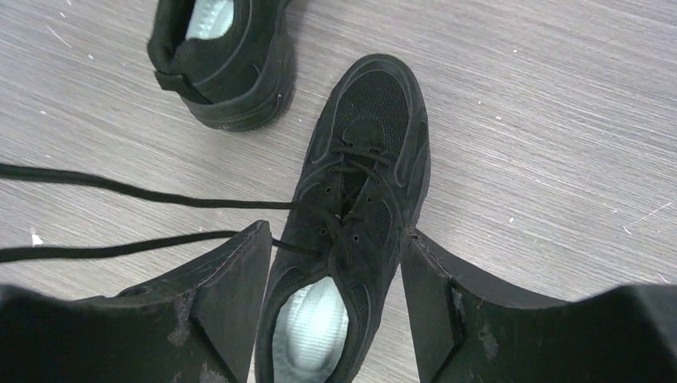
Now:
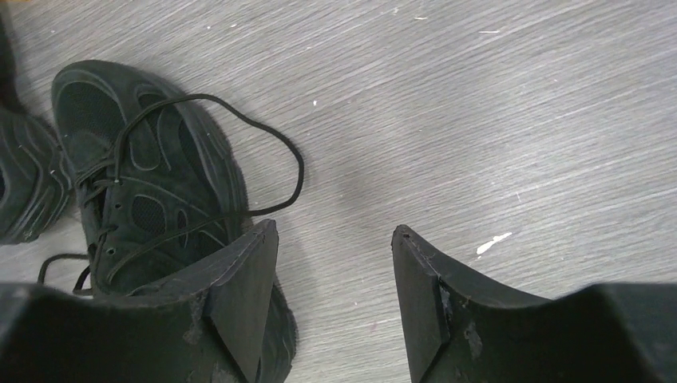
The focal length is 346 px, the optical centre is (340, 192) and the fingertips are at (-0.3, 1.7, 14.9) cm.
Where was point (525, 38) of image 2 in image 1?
out of view
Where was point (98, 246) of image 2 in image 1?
[347, 225]
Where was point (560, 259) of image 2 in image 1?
out of view
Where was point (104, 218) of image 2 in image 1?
[357, 202]
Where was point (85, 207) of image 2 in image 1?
[335, 174]
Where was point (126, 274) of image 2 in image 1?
[357, 264]
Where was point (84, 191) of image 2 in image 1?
[339, 160]
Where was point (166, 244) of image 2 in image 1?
[382, 256]
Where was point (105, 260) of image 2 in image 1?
[350, 243]
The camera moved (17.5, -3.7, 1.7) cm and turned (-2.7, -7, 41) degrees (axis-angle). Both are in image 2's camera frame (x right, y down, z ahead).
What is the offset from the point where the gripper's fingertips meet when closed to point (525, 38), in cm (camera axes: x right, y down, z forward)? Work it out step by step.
Same point in image 1: out of view, so can't triangulate
Estimated depth ~ 22.9 cm
Right of the camera ~ 12.4 cm
Down from the camera ~ -10.3 cm
Offset = (right, down, depth) - fingertips = (12.4, -10.3, 22.9) - (-0.3, 1.7, 14.9) = (12.7, -12.0, 8.0) cm
Would the fingertips close on that exact spot? no
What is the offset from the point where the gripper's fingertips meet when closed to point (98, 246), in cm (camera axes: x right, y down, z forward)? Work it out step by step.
Same point in image 1: (347, 225)
Lens distortion: small
Without the rotation = (347, 225) rotated by (2.7, 7, -41) degrees = (401, 183)
Parallax in x = 401 - 98 = 303 px
Pixels from centre = 401 - 340 = 61 px
Depth = (focal length * move right - pixels from centre * move ahead) / parallax = (346 * 17.5 - 61 * 1.7) / 303 = (6055 - 103.7) / 303 = 5951.3 / 303 = 19.6 cm
Right of the camera = (x - centre x) * depth / focal length = (98 - 340) * 19.6 / 346 = -13.7 cm
Down from the camera = (y - centre y) * depth / focal length = (246 - 192) * 19.6 / 346 = 3.1 cm
Offset = (right, down, depth) - fingertips = (-13.7, 3.1, 19.6) - (-0.3, 1.7, 14.9) = (-13.4, 1.4, 4.7) cm
Would the fingertips close on that exact spot? no
